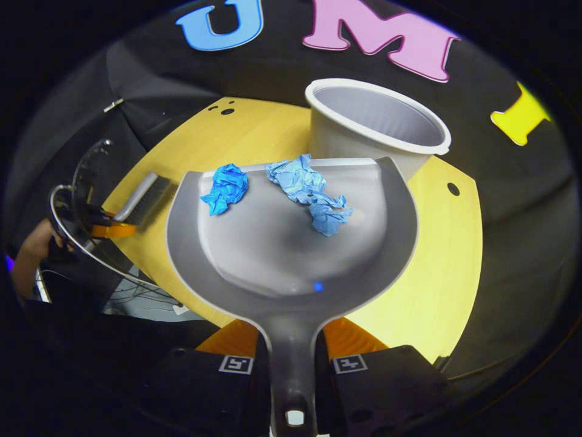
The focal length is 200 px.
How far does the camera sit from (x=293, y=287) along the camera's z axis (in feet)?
0.453

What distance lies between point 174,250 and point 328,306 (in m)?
0.118

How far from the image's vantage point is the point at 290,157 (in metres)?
0.302

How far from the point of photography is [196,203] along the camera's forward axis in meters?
0.164

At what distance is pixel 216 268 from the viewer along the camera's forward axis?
144 millimetres

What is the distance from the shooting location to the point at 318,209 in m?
0.161

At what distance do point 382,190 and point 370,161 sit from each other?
35 mm

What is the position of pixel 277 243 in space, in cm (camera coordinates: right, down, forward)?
(-1.0, 2.3, 15.4)

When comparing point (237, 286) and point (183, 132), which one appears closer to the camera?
point (237, 286)

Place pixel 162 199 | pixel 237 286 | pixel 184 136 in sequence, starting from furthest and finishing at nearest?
pixel 184 136, pixel 162 199, pixel 237 286

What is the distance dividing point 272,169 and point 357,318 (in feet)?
0.670

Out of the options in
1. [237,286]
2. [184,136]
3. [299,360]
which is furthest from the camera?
[184,136]

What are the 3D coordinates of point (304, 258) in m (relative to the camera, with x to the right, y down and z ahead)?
(0.010, 0.035, 0.149)

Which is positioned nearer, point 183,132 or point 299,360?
point 299,360

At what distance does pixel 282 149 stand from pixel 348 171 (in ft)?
0.573

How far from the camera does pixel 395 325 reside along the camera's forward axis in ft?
0.585

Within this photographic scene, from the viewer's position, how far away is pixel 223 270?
14.4cm

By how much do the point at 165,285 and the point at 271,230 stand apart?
0.610 feet

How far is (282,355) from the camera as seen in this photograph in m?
0.075

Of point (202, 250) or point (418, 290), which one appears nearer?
point (202, 250)

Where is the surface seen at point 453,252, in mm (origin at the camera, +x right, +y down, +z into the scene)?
(253, 57, 218)

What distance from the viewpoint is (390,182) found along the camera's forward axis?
0.512ft

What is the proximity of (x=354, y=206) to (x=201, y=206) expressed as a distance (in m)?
0.139
